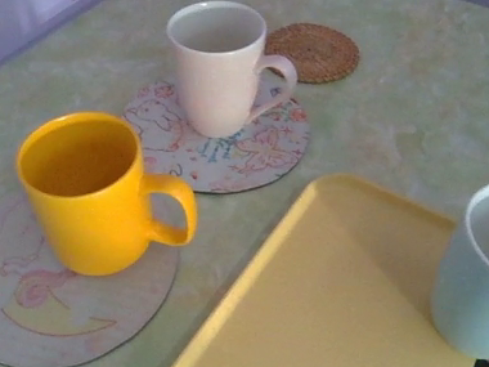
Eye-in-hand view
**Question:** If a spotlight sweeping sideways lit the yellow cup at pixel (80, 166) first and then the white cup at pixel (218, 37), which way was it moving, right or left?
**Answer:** right

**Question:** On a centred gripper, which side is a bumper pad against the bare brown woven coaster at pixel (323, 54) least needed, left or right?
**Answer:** left

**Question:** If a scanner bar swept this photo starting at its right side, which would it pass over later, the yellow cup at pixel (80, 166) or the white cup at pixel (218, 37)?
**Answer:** the yellow cup

